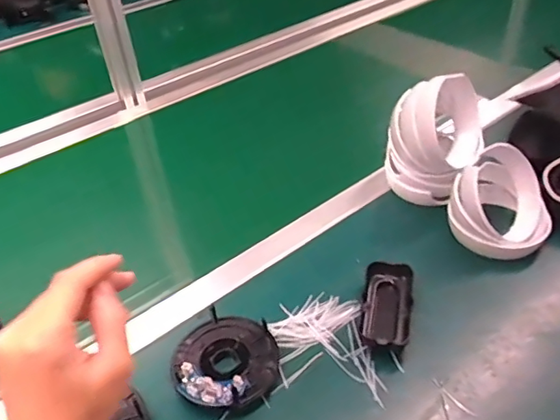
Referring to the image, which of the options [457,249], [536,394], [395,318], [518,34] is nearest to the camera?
[536,394]

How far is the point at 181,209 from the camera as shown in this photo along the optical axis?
5.148 feet

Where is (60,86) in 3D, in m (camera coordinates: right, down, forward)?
(-0.684, -0.385, 1.625)

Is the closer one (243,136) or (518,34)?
(243,136)

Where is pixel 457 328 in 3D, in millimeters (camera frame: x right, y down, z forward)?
(194, 130, 561)

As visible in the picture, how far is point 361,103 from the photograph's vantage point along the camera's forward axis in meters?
1.13

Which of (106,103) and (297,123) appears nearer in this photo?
(106,103)

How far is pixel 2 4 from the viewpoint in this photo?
4.250ft

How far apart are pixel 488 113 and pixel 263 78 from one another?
1.803ft

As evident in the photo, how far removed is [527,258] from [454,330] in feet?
0.50

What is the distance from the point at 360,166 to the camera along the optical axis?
1.30m

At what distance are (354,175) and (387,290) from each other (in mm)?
774

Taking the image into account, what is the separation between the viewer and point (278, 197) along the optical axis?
1485 millimetres

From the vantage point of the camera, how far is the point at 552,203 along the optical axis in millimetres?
650

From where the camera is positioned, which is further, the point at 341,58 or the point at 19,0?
the point at 19,0

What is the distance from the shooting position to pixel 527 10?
1.67 metres

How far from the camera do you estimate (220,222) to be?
1.58 m

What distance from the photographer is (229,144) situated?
141.1 centimetres

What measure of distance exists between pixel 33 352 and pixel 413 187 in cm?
53.5

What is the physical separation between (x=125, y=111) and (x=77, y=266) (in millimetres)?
725

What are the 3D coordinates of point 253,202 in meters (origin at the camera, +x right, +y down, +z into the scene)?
(-0.078, -0.022, 1.517)

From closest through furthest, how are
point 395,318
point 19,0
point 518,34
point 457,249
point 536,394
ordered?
point 536,394, point 395,318, point 457,249, point 19,0, point 518,34

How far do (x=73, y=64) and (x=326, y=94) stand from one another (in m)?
0.87
